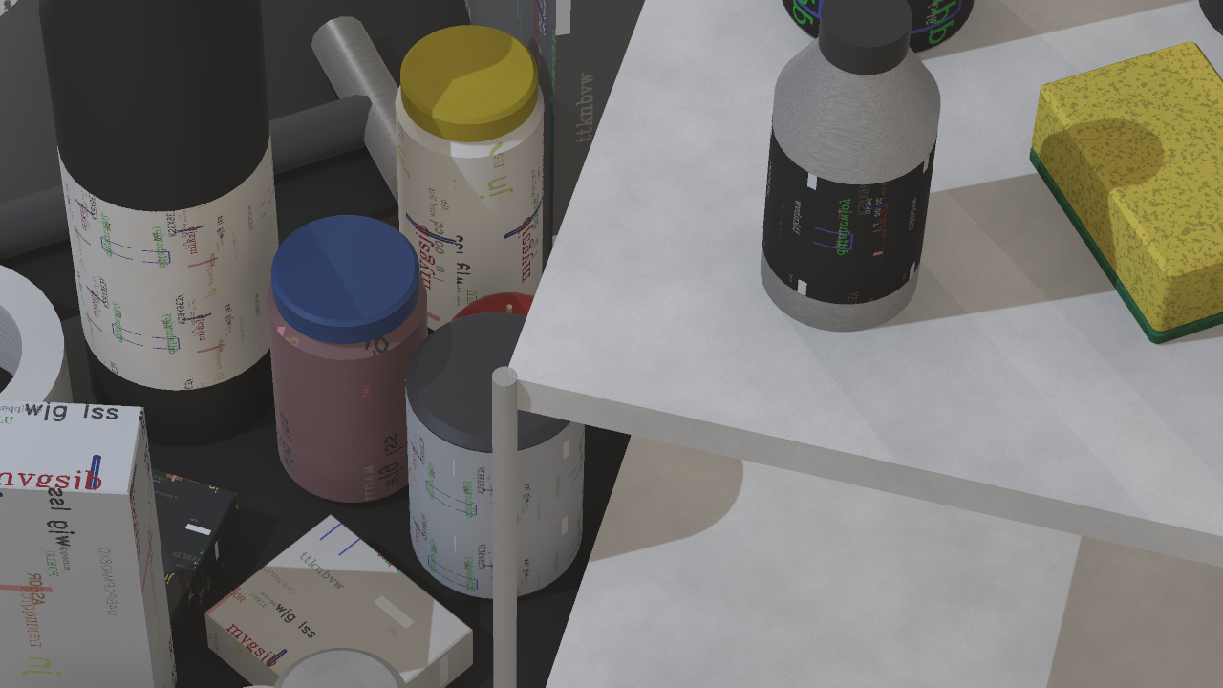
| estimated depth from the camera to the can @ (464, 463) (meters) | 1.48 |
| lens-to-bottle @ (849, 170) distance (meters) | 1.21 |
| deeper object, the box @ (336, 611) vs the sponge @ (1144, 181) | box |
